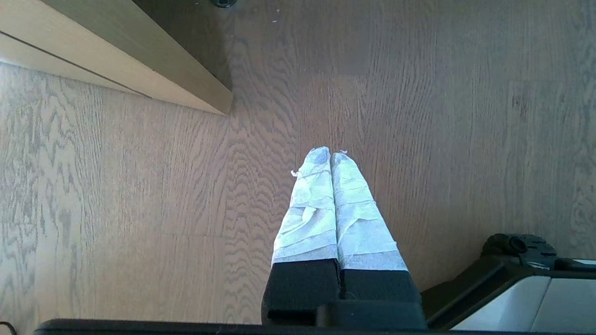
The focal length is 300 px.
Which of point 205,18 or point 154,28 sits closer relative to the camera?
point 154,28

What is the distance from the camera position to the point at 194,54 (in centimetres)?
59.7

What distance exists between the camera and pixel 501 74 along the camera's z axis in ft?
1.915

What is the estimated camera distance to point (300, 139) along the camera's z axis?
594 mm

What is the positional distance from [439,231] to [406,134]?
19.9 centimetres

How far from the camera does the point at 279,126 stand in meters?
0.594

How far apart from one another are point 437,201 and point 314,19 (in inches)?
16.96

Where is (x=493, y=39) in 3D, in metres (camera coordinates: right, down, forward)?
(0.378, -0.258, 0.584)

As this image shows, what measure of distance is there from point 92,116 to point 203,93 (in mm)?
306

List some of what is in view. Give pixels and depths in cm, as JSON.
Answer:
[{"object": "wood floor", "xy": [465, 117], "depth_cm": 58.6}]

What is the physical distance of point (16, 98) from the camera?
0.598 meters

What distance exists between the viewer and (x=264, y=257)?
0.594 m

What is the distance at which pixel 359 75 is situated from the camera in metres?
0.592

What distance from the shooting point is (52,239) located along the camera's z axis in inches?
23.83

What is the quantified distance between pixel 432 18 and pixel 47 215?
861 millimetres

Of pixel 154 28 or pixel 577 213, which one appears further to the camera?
pixel 577 213

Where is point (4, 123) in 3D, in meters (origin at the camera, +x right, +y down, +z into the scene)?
(-0.590, -0.099, 0.601)

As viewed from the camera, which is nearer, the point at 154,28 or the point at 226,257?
the point at 154,28
